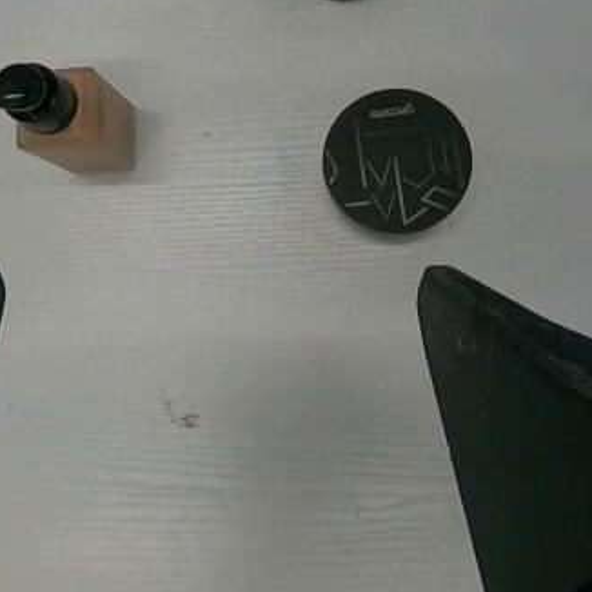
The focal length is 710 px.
> A puck slides from the square bottle seen at x=88, y=122 horizontally toward the left border of the image. Will it go over the image's central vertical line? Return JSON.
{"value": "no"}
> To drag the square bottle seen at x=88, y=122 away from the flat black compact, should I pull it rightward in the picture? Return JSON.
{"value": "no"}
